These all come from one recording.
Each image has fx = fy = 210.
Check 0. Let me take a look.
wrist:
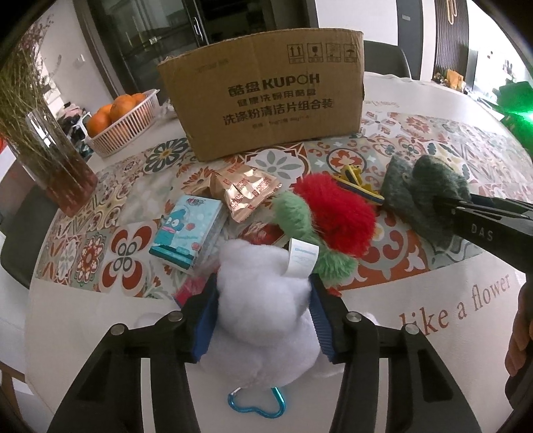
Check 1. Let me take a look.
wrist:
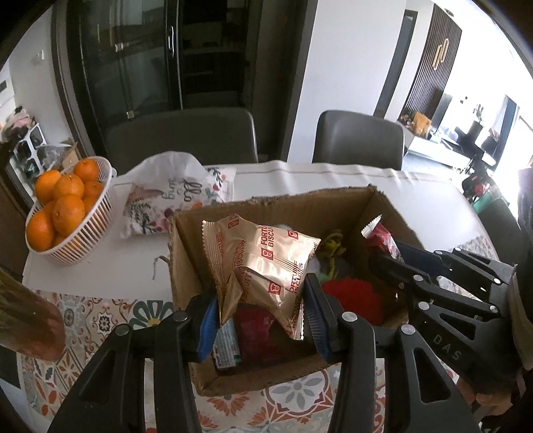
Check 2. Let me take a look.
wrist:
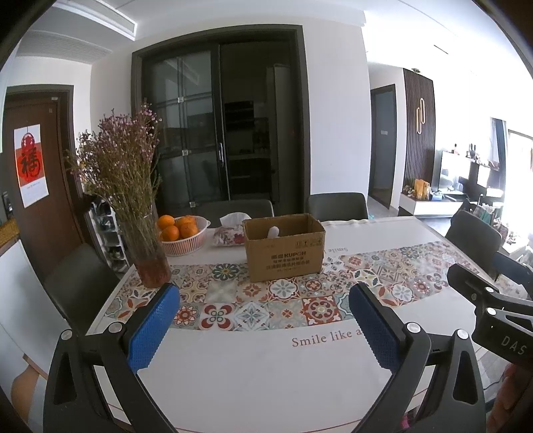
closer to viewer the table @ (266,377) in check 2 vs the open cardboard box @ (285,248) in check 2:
The table.
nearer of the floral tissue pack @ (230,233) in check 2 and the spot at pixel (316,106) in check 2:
The floral tissue pack @ (230,233) in check 2.
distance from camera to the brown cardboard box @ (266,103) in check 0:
0.21 metres.
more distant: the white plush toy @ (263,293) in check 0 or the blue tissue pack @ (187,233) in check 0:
The blue tissue pack.
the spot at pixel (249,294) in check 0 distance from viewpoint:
0.09 metres.
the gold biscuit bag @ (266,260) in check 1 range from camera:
0.10 metres.
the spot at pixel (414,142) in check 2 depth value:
2.24 metres.
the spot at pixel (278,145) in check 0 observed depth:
0.26 metres.
